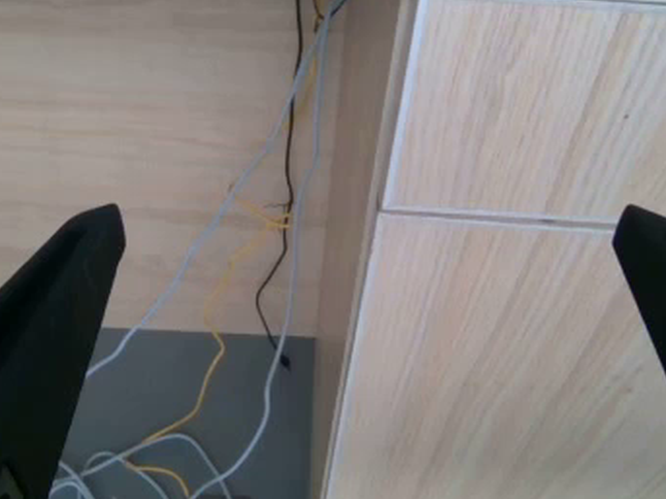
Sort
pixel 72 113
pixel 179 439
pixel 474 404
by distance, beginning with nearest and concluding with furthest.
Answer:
pixel 474 404 < pixel 72 113 < pixel 179 439

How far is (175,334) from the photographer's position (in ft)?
4.078

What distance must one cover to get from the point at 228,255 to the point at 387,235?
0.758 meters

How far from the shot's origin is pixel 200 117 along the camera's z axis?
915mm

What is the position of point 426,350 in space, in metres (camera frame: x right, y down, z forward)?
(0.065, 0.071, 0.460)

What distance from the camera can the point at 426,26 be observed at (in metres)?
0.283

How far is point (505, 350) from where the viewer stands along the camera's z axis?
45.9 centimetres

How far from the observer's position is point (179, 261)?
3.690ft

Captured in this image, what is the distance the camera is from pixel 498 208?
360mm

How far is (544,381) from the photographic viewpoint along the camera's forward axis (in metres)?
0.487

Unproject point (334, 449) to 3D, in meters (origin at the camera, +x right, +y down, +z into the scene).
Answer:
(0.002, 0.176, 0.576)

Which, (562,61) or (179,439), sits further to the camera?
(179,439)

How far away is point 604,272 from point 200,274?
846mm

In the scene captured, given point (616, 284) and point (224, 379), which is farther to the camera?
point (224, 379)

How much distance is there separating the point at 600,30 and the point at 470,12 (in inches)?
2.25

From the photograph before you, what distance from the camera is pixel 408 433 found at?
55.2 centimetres

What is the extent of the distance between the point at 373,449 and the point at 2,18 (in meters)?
0.690

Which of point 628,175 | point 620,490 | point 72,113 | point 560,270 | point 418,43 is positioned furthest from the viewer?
point 72,113

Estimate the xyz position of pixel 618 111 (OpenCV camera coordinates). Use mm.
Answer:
(135, -65, 314)

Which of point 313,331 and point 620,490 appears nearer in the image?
point 620,490

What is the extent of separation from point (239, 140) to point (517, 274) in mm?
616

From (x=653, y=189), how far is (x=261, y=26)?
23.06 inches

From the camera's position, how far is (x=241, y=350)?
4.017 ft
